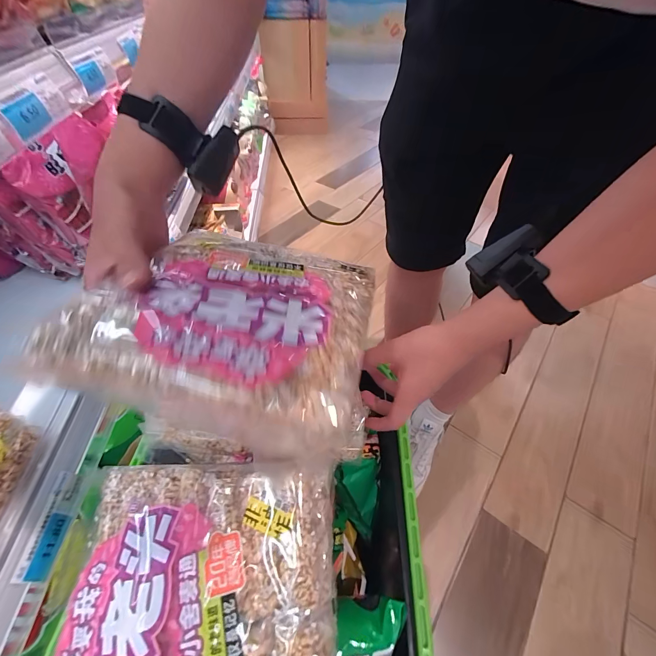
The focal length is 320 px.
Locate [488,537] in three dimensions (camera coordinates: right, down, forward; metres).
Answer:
(0.368, 0.481, 0.734)

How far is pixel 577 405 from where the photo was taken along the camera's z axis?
962 millimetres

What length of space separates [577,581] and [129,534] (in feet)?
2.93

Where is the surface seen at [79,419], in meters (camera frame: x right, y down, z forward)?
(-0.299, 0.110, 0.384)

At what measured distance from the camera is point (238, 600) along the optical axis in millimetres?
239

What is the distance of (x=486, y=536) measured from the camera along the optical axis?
73.4cm

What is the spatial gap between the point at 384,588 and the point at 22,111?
0.67 metres

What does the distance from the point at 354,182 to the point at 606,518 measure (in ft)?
6.02

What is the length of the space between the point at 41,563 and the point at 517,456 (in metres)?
0.96

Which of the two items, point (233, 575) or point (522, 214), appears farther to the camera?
point (522, 214)

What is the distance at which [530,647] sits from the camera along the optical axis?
2.037ft

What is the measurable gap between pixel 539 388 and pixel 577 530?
0.40m

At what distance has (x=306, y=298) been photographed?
28.1 cm

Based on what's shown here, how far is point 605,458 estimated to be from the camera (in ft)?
2.78

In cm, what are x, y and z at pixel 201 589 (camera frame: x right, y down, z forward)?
(-9.6, 19.9, 24.3)

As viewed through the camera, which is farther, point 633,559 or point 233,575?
point 633,559

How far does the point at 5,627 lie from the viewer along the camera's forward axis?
0.914ft

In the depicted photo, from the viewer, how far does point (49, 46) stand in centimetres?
36.6

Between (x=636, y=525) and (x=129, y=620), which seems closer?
(x=129, y=620)

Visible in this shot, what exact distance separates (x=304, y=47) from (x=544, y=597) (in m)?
2.80

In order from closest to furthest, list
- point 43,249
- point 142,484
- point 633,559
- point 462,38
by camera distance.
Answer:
point 142,484 → point 462,38 → point 43,249 → point 633,559

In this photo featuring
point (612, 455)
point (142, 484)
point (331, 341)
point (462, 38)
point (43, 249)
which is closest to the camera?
point (331, 341)

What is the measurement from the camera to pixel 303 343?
0.24m
